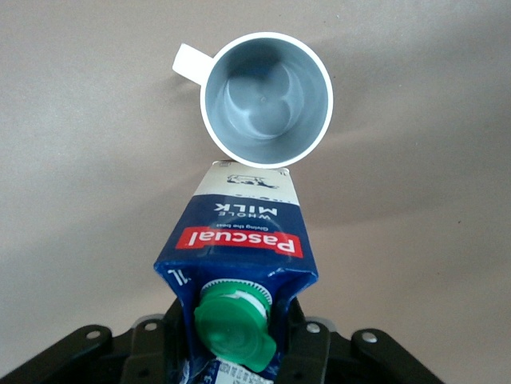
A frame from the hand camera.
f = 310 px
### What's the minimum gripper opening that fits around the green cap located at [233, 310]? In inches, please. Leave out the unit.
1.1

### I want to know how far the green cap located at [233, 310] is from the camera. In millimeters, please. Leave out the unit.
117

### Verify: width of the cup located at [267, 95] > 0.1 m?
no

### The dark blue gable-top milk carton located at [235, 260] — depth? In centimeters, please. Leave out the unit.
12.5

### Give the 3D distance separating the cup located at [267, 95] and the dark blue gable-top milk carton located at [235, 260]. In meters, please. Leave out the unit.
0.195

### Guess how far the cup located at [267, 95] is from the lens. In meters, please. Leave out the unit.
0.280

